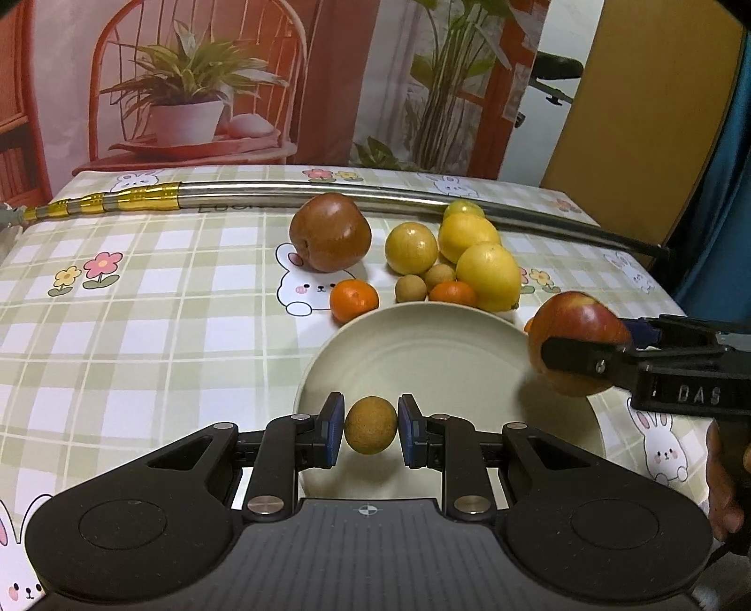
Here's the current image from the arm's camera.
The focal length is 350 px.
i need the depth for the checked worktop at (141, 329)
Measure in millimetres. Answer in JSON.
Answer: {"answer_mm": 219}
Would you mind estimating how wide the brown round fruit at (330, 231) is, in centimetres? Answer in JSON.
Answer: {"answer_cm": 6.2}
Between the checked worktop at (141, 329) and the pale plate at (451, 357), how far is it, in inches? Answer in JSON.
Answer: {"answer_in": 9.0}
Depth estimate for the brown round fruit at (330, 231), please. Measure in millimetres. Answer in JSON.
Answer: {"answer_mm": 265}
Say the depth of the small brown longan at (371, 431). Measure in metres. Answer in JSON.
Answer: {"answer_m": 0.139}
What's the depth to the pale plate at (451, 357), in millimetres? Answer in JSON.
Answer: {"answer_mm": 245}
